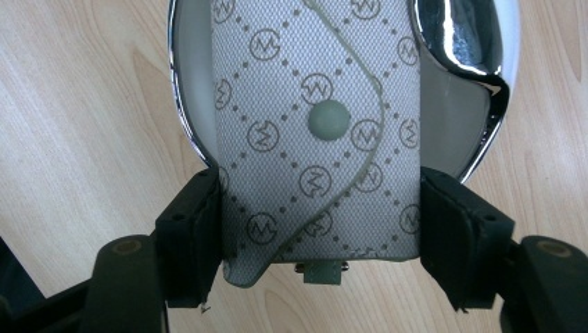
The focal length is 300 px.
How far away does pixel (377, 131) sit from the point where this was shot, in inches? 2.8 inches, roughly.
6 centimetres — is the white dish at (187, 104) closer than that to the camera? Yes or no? no
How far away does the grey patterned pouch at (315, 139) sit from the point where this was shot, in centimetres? Somewhere near 7.1 centimetres.
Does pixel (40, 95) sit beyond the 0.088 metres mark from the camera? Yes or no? yes
